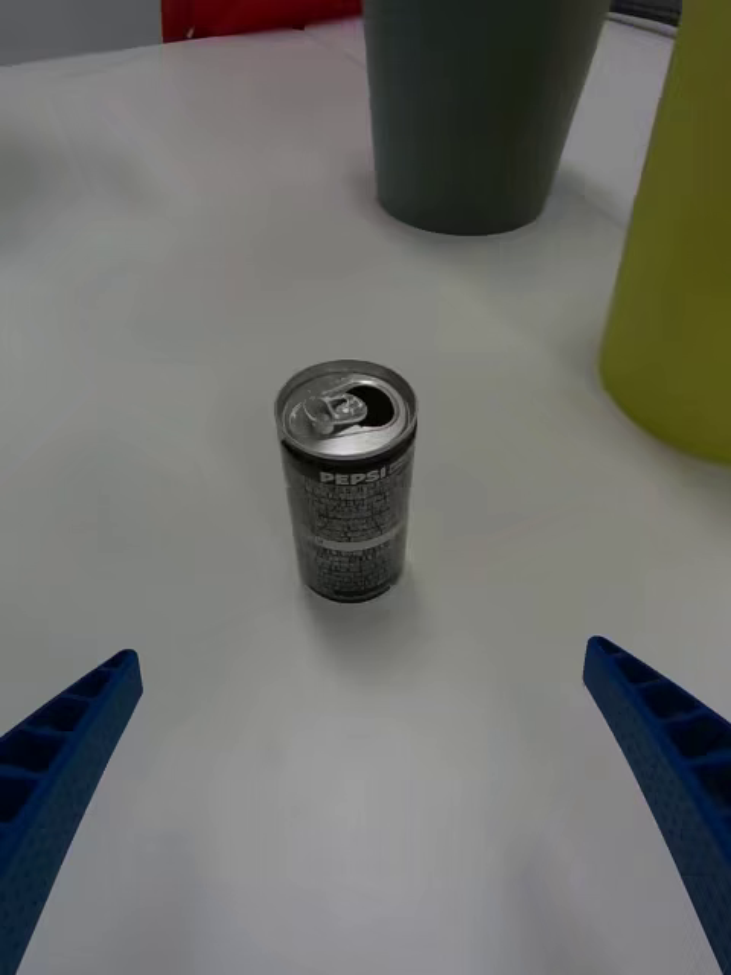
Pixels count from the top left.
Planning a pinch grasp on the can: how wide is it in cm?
About 4.7 cm

